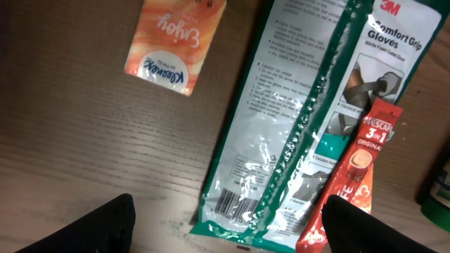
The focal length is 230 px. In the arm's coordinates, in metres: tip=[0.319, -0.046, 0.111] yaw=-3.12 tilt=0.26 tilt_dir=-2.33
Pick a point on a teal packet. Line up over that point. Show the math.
Teal packet: at (296, 113)
Where the gripper would land: (201, 127)
Offset right in the picture ≈ 0.075 m
Offset up in the picture ≈ 0.019 m
Picture right, in the arm's axes = (cos(yaw), sin(yaw)) = (cos(-3.12), sin(-3.12)) = (-1.000, -0.022)
Picture up, in the arm's axes = (-sin(yaw), cos(yaw)) = (0.022, -1.000)
Move = offset right × picture right + offset up × picture up = 0.075 × (-1.000, -0.022) + 0.019 × (0.022, -1.000) = (-0.075, -0.021) m
Target = tip + move = (0.319, -0.046) + (-0.075, -0.021) = (0.244, -0.067) m
Length of the move = √((-0.075)² + (-0.021)²) = 0.078 m
Lined up before moving (within 0.02 m)? 0.078 ≥ 0.02, so no
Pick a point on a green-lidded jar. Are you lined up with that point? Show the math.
Green-lidded jar: at (434, 209)
Where the gripper would land: (201, 127)
Offset right in the picture ≈ 0.260 m
Offset up in the picture ≈ -0.099 m
Picture right, in the arm's axes = (cos(yaw), sin(yaw)) = (cos(-3.12), sin(-3.12)) = (-1.000, -0.022)
Picture up, in the arm's axes = (-sin(yaw), cos(yaw)) = (0.022, -1.000)
Move = offset right × picture right + offset up × picture up = 0.260 × (-1.000, -0.022) + (-0.099) × (0.022, -1.000) = (-0.262, 0.093) m
Target = tip + move = (0.319, -0.046) + (-0.262, 0.093) = (0.057, 0.047) m
Length of the move = √((-0.262)² + 0.093²) = 0.278 m
Lined up (within 0.02 m)? 0.278 ≥ 0.02, so no
